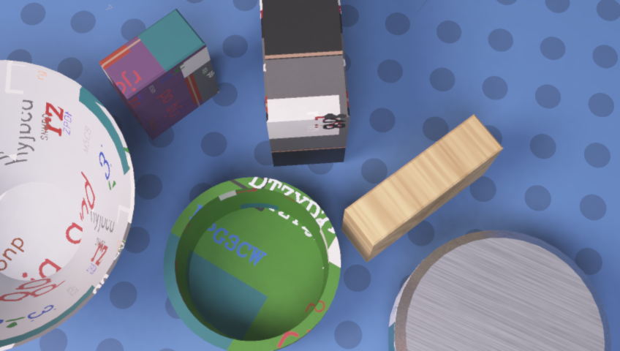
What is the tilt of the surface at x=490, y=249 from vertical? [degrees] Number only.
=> 90
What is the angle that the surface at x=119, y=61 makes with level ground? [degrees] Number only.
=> 0
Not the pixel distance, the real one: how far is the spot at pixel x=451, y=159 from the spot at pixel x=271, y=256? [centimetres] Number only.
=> 8.9
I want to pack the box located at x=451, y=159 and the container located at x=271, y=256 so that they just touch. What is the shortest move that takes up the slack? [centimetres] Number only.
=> 0.6
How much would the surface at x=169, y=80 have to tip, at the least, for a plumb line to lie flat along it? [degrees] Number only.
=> 0
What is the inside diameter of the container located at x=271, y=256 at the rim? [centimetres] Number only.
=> 6.2
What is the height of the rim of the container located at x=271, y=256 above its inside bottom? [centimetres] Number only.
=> 2.7
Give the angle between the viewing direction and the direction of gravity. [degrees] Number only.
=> 16
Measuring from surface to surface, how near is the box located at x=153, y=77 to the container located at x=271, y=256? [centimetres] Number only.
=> 4.3
